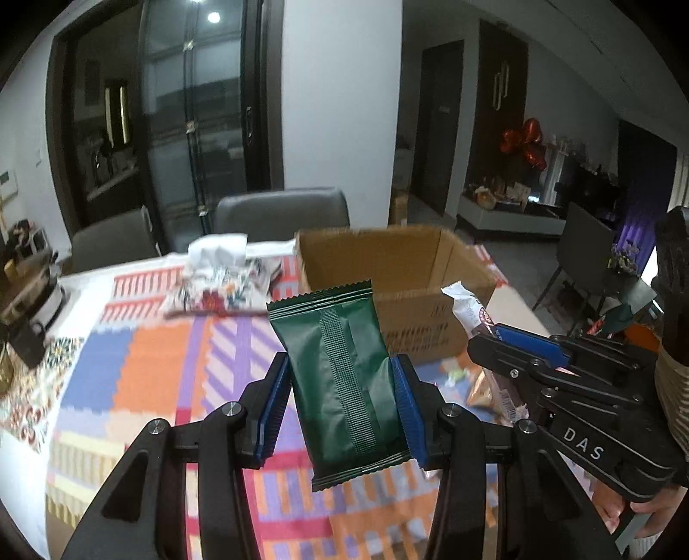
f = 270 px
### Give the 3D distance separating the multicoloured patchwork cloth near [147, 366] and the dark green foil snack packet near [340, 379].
About 1.3 ft, straight-line.

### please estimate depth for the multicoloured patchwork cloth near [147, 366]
That's 1.1 ft.

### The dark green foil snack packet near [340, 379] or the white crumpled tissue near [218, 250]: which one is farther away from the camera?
The white crumpled tissue is further away.

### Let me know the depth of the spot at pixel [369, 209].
That's 4.9 ft.

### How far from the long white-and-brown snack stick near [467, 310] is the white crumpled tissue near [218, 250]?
Looks like 1.4 ft.

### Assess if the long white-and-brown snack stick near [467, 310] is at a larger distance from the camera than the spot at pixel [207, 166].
No

